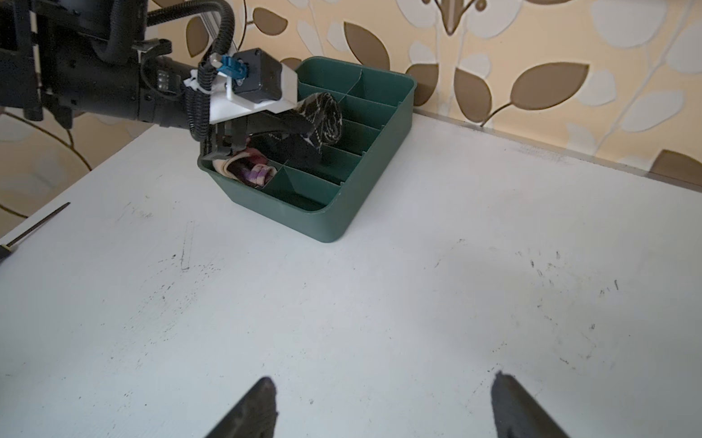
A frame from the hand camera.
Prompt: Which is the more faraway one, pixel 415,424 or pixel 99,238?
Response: Pixel 99,238

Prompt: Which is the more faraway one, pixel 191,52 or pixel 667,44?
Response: Pixel 191,52

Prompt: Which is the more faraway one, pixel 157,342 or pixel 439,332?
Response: Pixel 157,342

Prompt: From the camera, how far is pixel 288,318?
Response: 39.7cm

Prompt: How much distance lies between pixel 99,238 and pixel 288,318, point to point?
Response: 36.2cm

